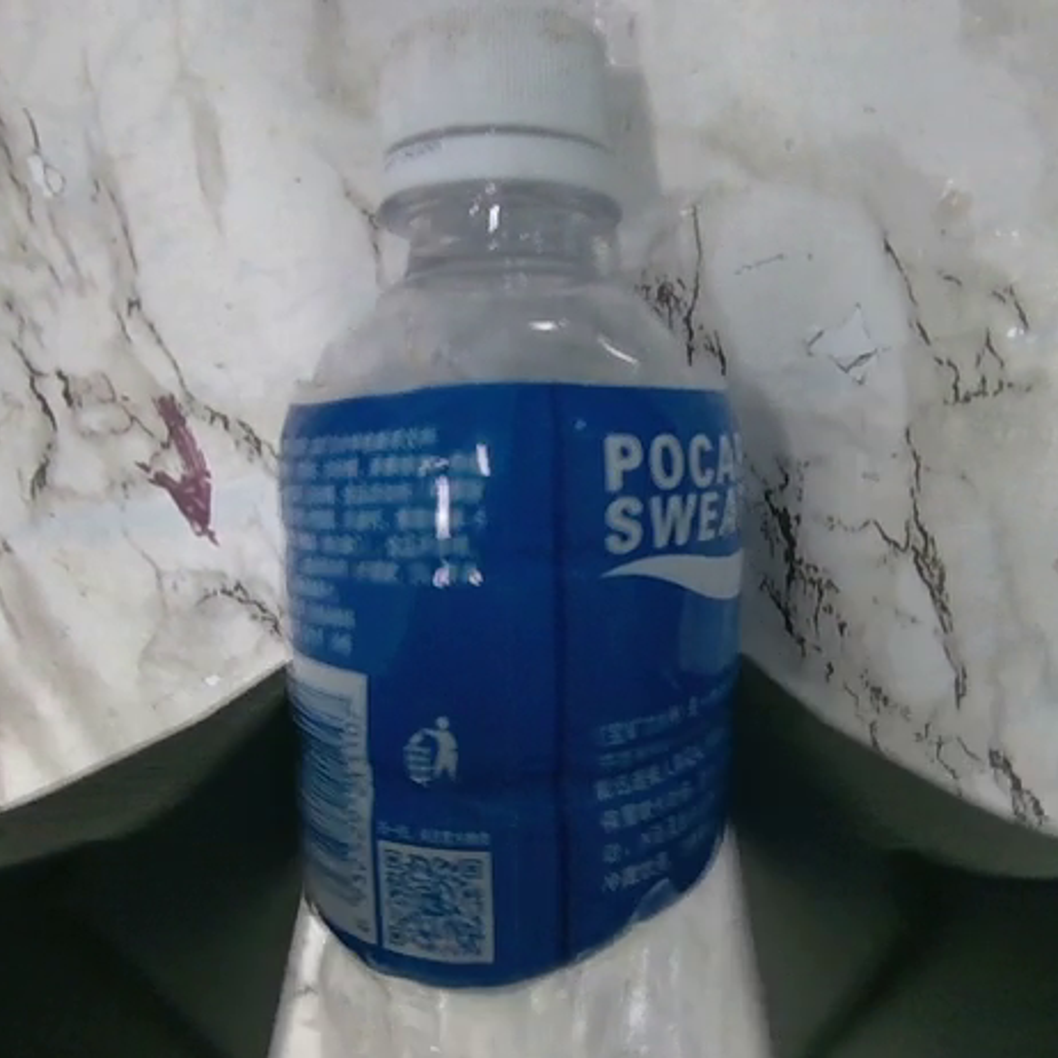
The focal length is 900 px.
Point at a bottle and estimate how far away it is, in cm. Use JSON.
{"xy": [509, 475], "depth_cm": 9.3}
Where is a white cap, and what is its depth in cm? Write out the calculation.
Position in the image: (495, 92)
Endpoints: (381, 98), (605, 98)
Apparent size = 605 − 381 = 224 px
Actual size ≈ 2.8 cm
Depth = focal length × actual size ÷ apparent size = 900 × 2.8 ÷ 224 = 11.2 cm
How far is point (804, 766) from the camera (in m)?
0.10
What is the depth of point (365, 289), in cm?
15.0
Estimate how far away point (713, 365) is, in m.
0.14
